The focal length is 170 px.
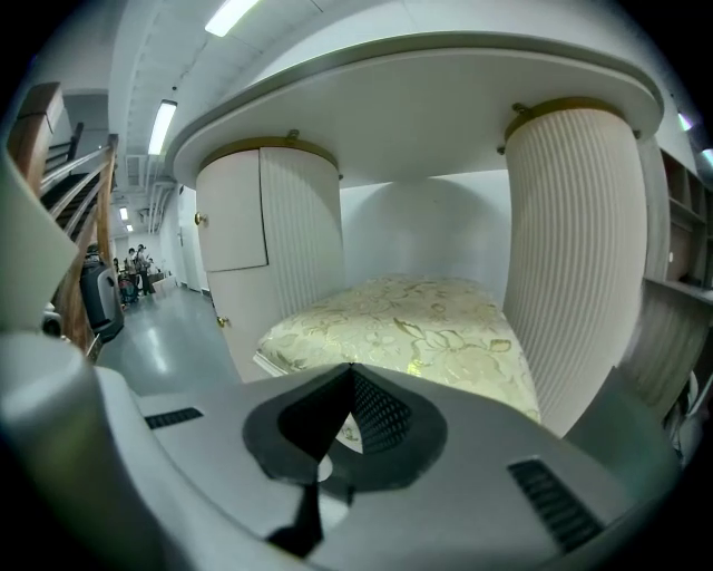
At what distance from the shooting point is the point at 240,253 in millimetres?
284

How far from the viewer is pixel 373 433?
3.01 inches

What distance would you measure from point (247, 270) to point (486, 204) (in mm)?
735

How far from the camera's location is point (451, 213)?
0.540 metres

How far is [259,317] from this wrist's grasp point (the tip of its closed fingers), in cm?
29.2

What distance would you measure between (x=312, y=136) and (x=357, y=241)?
19.72 inches

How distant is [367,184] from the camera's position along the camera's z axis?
0.639 meters

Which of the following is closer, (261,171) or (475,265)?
(261,171)

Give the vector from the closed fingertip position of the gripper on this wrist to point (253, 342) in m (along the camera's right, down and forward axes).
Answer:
(-0.223, 0.083, 0.230)

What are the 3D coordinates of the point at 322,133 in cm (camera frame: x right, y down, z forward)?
(-6.7, -30.8, 27.6)

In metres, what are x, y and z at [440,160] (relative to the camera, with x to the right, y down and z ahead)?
(0.246, -0.353, 0.390)

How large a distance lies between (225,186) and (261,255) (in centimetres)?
15.5

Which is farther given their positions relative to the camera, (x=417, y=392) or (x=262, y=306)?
(x=262, y=306)

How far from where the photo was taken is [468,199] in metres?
0.497

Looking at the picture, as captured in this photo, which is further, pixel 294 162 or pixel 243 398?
pixel 294 162

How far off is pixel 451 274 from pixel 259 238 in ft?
2.106

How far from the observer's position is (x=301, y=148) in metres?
0.286

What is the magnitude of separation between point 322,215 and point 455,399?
394 mm

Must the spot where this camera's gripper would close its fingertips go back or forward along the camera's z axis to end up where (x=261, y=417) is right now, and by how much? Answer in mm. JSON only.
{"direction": "back", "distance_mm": 59}

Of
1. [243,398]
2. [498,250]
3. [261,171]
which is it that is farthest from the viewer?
[498,250]

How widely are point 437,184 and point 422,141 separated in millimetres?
270

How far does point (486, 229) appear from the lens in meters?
0.496

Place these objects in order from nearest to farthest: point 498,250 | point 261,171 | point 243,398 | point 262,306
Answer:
point 243,398, point 261,171, point 262,306, point 498,250

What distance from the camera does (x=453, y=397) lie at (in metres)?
0.064

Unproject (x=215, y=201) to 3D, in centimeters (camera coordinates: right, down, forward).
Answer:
(-27.1, -15.9, 25.4)

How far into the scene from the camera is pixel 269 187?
0.890 feet

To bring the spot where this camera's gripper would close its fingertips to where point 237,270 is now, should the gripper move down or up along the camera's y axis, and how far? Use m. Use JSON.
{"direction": "up", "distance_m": 0.078}
